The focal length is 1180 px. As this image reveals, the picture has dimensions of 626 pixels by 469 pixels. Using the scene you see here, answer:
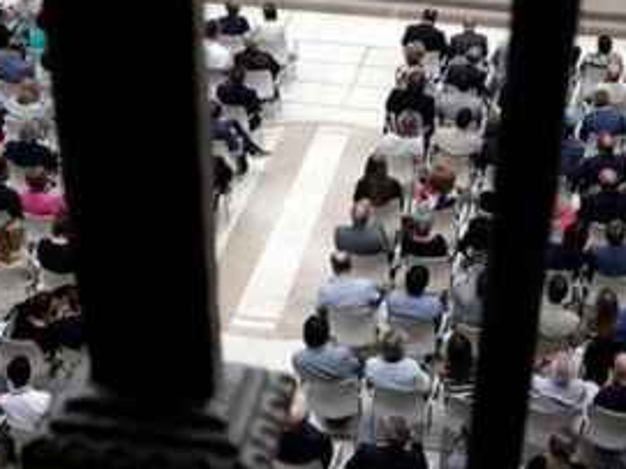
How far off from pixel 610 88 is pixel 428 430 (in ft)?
17.5

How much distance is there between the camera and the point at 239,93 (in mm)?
11893

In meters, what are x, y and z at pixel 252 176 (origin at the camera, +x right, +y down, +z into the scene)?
(-0.61, -0.58, 11.90)

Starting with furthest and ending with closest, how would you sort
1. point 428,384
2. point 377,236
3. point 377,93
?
point 377,93 → point 377,236 → point 428,384

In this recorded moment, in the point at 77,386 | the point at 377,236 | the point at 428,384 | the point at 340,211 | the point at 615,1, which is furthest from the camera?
the point at 615,1

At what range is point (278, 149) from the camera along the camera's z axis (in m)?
12.5

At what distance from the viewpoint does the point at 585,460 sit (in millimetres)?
7339

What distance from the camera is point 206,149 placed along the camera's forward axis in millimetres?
1188

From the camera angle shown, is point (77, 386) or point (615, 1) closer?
point (77, 386)

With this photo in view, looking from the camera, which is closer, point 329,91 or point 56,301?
point 56,301

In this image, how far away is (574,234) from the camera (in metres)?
8.79

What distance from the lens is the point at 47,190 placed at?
9.61 m

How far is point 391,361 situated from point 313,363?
50cm

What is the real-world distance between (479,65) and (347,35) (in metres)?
3.57

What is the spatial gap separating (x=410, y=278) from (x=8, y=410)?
9.20 feet

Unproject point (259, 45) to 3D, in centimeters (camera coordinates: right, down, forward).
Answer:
(-61, -219, 1358)

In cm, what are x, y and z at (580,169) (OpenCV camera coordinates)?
(229, -55, 999)

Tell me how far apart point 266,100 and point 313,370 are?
238 inches

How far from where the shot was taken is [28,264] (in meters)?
8.79

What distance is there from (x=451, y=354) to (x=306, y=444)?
4.14 feet

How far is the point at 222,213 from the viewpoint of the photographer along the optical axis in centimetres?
1112

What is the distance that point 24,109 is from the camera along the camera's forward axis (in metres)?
11.2

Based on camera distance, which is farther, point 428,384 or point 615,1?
point 615,1
